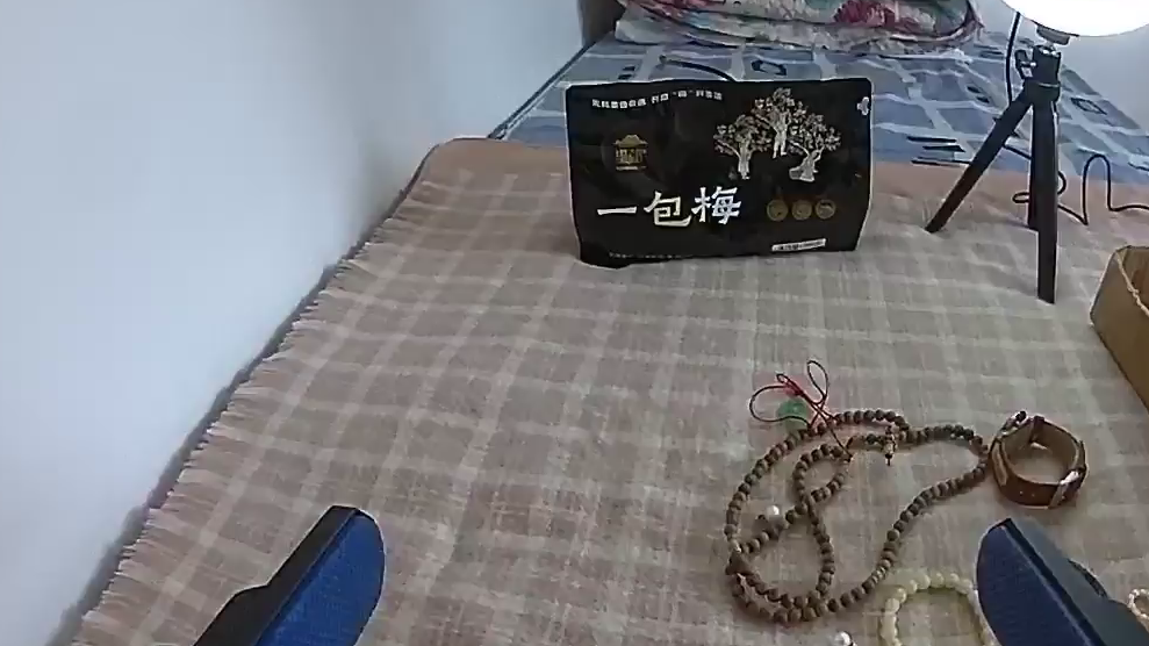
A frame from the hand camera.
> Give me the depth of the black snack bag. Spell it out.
Fifty-three centimetres
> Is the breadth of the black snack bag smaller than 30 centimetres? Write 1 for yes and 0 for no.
1
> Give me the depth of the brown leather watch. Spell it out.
Thirty-eight centimetres
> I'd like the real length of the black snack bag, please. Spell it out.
Twenty-three centimetres
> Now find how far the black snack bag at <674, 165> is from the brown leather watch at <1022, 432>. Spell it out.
Thirty-one centimetres
